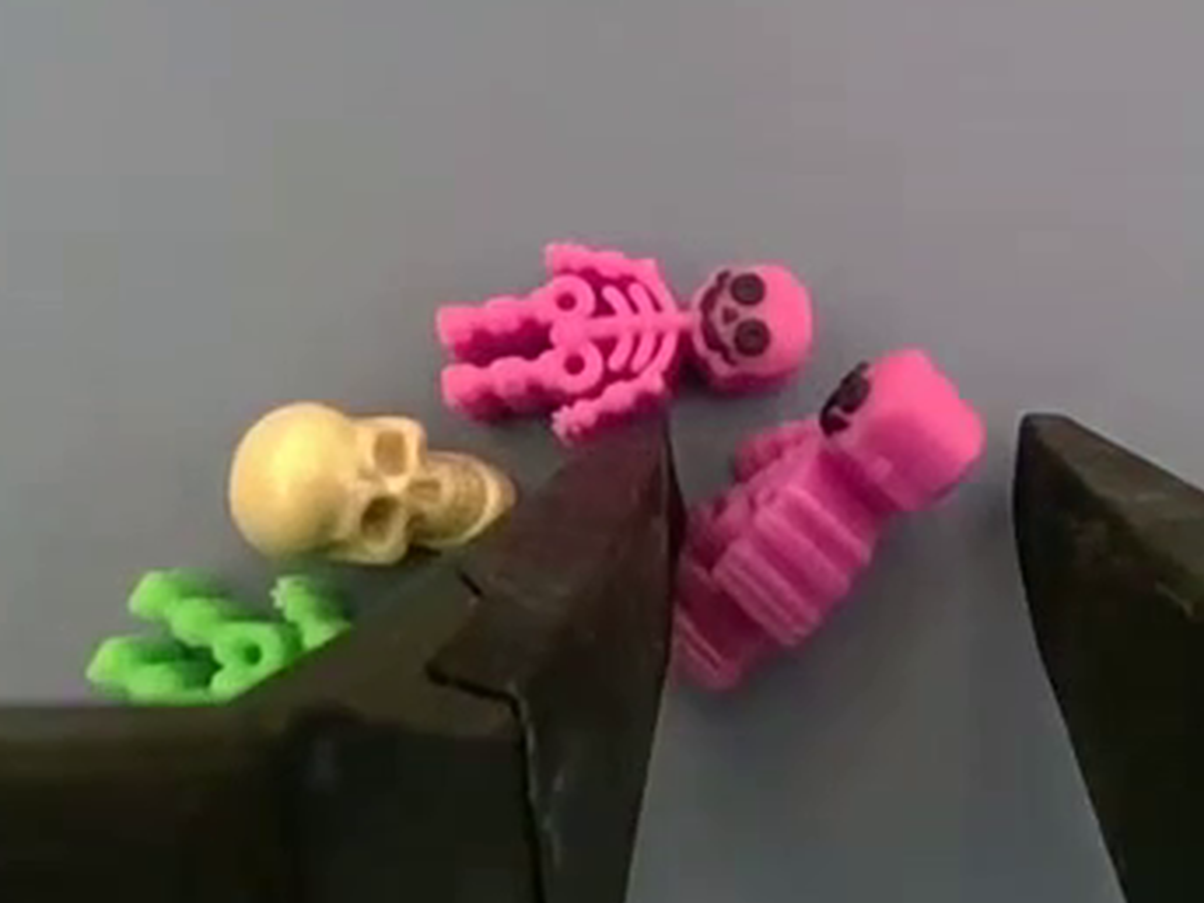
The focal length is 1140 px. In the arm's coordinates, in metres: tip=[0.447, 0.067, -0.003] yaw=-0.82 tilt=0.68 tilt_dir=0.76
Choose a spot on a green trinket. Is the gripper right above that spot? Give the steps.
Green trinket: at (218, 642)
Going straight down, the gripper lands at: (831, 498)
Error right in the picture ≈ -0.054 m
Error up in the picture ≈ -0.014 m
Picture right, in the arm's axes = (cos(yaw), sin(yaw)) = (cos(-0.82), sin(-0.82)) = (0.682, -0.731)
Picture up, in the arm's axes = (-sin(yaw), cos(yaw)) = (0.731, 0.682)
Move = error right × picture right + error up × picture up = -0.054 × (0.682, -0.731) + (-0.014) × (0.731, 0.682) = (-0.047, 0.030) m
New position = tip + move = (0.447, 0.067) + (-0.047, 0.030) = (0.400, 0.097) m
Distance to move = √((-0.047)² + 0.030²) = 0.056 m
Lined up (within 0.02 m)? 0.056 ≥ 0.02, so no
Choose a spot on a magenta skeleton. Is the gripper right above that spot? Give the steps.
Magenta skeleton: at (817, 516)
Going straight down, the gripper lands at: (831, 498)
Error right in the picture ≈ -0.002 m
Error up in the picture ≈ -0.004 m
Picture right, in the arm's axes = (cos(yaw), sin(yaw)) = (cos(-0.82), sin(-0.82)) = (0.682, -0.731)
Picture up, in the arm's axes = (-sin(yaw), cos(yaw)) = (0.731, 0.682)
Move = error right × picture right + error up × picture up = -0.002 × (0.682, -0.731) + (-0.004) × (0.731, 0.682) = (-0.004, -0.001) m
New position = tip + move = (0.447, 0.067) + (-0.004, -0.001) = (0.443, 0.066) m
Distance to move = √((-0.004)² + (-0.001)²) = 0.004 m
Lined up (within 0.02 m)? 0.004 < 0.02, so yes
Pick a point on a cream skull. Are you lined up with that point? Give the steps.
Cream skull: at (362, 484)
Going straight down, the gripper lands at: (831, 498)
Error right in the picture ≈ -0.042 m
Error up in the picture ≈ -0.001 m
Picture right, in the arm's axes = (cos(yaw), sin(yaw)) = (cos(-0.82), sin(-0.82)) = (0.682, -0.731)
Picture up, in the arm's axes = (-sin(yaw), cos(yaw)) = (0.731, 0.682)
Move = error right × picture right + error up × picture up = -0.042 × (0.682, -0.731) + (-0.001) × (0.731, 0.682) = (-0.029, 0.030) m
New position = tip + move = (0.447, 0.067) + (-0.029, 0.030) = (0.418, 0.097) m
Distance to move = √((-0.029)² + 0.030²) = 0.042 m
Lined up (within 0.02 m)? 0.042 ≥ 0.02, so no
